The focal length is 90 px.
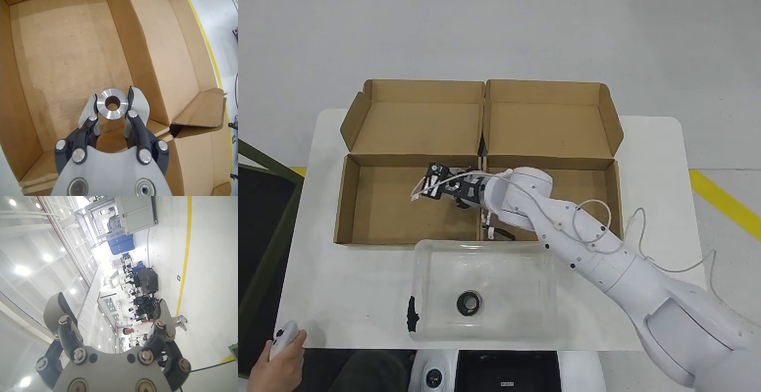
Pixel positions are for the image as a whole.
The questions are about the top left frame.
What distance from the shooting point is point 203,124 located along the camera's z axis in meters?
0.110

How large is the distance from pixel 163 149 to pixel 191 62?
27.8 cm

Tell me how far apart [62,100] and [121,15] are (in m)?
0.190

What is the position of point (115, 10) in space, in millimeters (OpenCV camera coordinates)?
(-1, -165, 164)

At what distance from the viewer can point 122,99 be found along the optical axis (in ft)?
0.368

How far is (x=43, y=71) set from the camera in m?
0.157

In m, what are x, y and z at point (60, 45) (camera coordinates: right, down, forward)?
(-0.105, -0.093, 0.164)

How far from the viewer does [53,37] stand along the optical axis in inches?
6.37

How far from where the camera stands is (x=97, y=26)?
0.178 m

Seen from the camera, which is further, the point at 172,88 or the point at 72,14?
the point at 72,14

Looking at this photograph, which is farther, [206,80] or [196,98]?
[206,80]

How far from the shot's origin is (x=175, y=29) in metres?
0.206

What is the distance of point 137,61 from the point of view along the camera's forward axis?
15.5 cm

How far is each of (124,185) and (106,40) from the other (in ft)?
0.697

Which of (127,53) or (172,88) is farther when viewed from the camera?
(127,53)

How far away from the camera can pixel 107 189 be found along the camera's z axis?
4.3 cm

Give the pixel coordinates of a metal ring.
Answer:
(113, 113)

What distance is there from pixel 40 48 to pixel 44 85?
0.072 m
